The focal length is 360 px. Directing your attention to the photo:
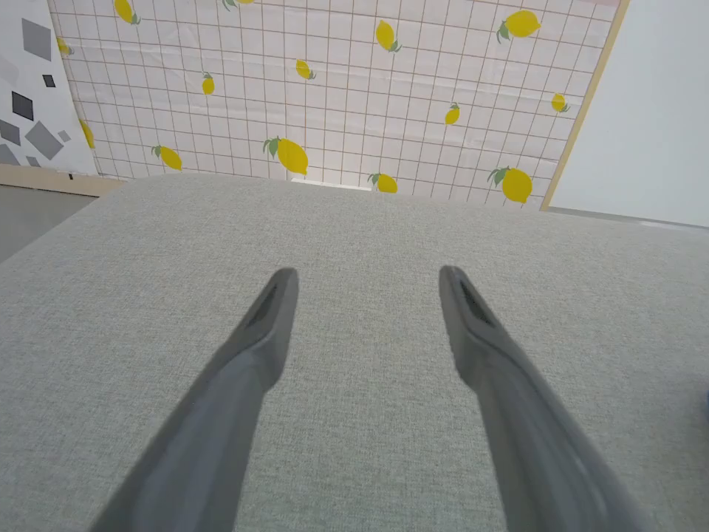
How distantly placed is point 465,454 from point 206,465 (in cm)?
16.6

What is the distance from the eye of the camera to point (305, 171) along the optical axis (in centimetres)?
95.5

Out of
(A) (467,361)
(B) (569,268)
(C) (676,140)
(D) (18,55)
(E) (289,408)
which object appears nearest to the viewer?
(A) (467,361)

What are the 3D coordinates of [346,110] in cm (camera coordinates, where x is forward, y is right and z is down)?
(85.2, -2.0, -37.4)

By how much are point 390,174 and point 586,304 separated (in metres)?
0.717

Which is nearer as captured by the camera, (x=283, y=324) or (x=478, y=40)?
(x=283, y=324)

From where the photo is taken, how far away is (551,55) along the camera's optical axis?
750mm

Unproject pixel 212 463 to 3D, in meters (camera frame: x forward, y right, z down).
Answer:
(0.060, -0.023, 0.033)

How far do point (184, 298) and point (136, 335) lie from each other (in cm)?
4.0

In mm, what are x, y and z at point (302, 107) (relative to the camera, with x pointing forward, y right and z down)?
(856, -125, -384)

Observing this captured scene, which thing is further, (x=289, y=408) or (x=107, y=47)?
(x=107, y=47)

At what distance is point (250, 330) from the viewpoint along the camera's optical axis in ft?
0.274

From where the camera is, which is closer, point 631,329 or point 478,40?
point 631,329

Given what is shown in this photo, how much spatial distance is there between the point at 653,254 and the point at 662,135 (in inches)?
34.67

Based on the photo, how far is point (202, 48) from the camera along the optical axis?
794mm

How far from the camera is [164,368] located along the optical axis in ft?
0.706

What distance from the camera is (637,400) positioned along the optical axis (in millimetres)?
215

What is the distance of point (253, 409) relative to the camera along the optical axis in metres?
0.075

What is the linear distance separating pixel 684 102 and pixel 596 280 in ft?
3.278

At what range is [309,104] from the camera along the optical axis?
850mm

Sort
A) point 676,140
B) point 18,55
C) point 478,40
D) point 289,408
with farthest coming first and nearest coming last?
point 676,140
point 18,55
point 478,40
point 289,408

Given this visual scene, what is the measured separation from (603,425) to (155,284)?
309mm

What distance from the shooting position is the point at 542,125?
2.740ft
